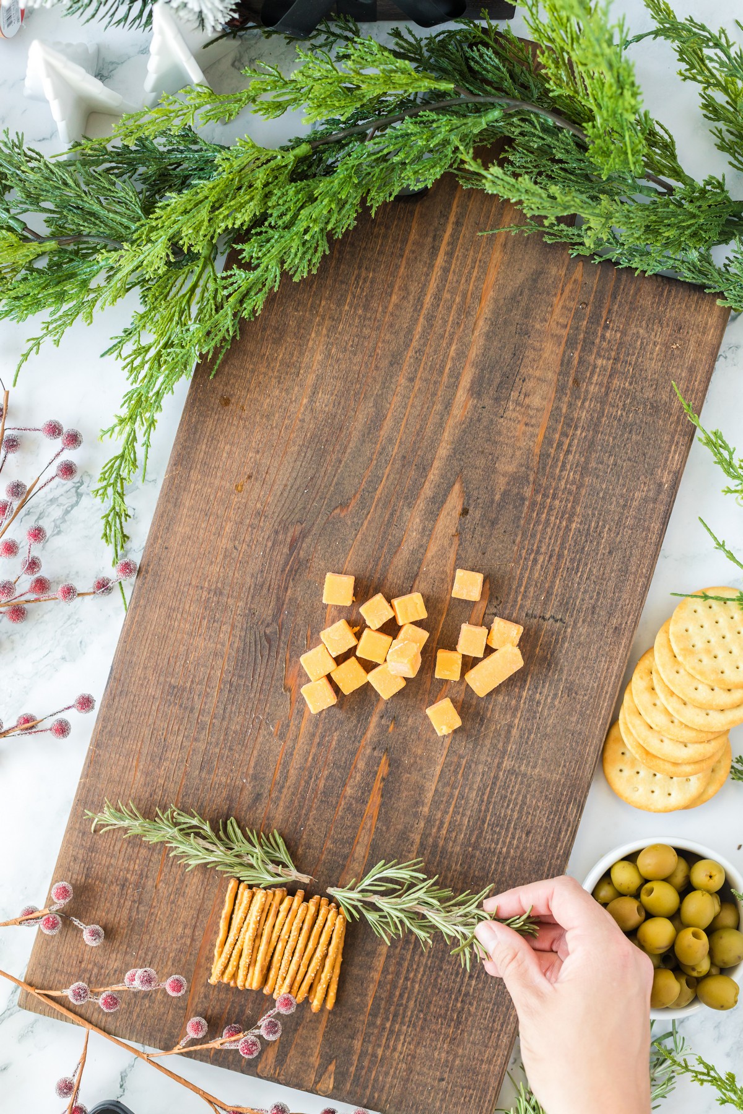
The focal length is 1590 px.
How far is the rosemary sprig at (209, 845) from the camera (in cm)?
83.2
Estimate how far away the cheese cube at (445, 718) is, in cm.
82.9
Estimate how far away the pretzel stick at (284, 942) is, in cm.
82.4
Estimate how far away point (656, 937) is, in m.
0.823
